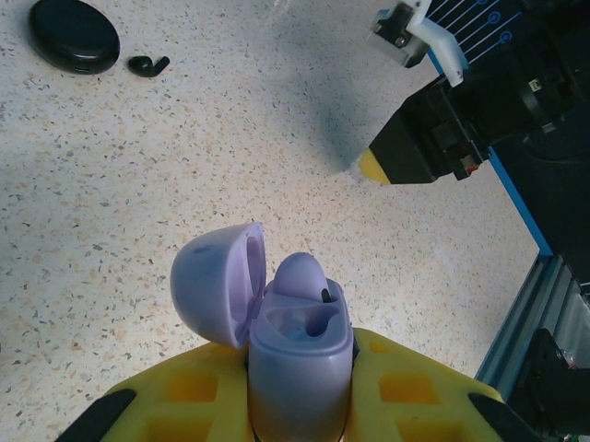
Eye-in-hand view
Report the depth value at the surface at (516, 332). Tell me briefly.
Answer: The surface at (516, 332) appears at a camera distance of 0.437 metres.
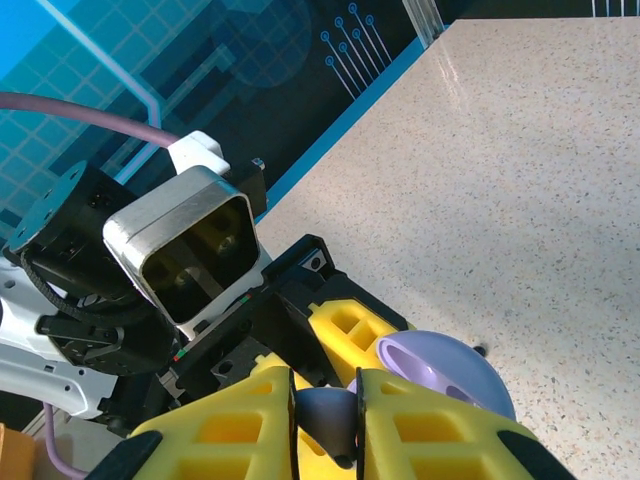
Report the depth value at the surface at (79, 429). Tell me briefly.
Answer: The surface at (79, 429) appears at a camera distance of 0.679 metres.
